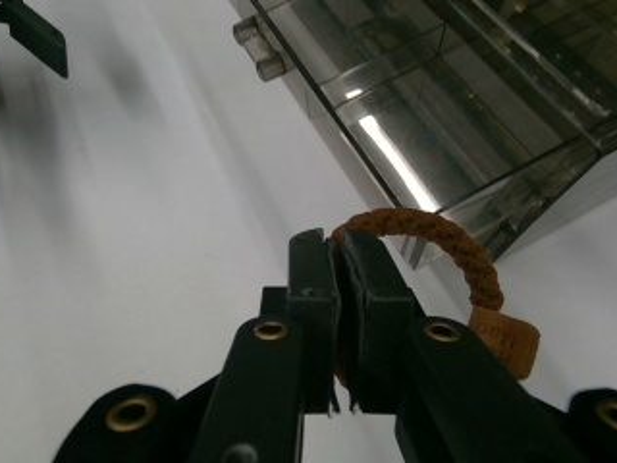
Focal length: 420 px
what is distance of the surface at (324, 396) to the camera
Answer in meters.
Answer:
0.077 meters.
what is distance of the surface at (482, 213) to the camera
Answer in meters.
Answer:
0.152 meters.
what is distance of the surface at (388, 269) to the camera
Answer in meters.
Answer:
0.081 meters.
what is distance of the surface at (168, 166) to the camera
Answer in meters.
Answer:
0.263 meters.
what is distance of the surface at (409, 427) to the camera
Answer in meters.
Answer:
0.070 meters.
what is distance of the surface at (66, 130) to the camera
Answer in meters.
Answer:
0.281 meters.
